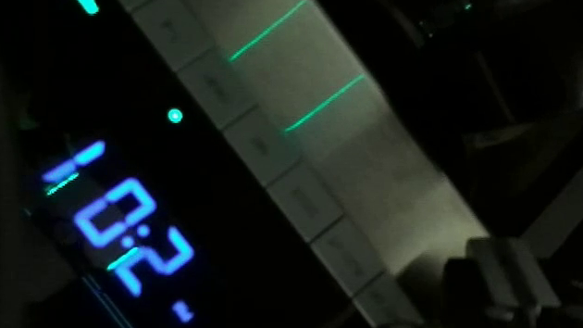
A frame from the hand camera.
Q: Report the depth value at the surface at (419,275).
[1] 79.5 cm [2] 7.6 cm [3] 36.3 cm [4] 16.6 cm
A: 4
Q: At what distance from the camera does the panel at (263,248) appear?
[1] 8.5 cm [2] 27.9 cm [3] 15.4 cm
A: 3
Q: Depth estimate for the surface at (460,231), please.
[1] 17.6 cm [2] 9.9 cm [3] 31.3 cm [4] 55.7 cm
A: 1
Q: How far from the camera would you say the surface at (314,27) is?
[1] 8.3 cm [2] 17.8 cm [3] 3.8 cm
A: 2
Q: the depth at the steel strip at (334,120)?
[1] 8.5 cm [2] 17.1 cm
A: 2
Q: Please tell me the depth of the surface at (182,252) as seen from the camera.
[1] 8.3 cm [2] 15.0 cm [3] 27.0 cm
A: 2
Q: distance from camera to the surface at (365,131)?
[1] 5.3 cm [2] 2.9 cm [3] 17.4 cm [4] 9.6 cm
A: 3
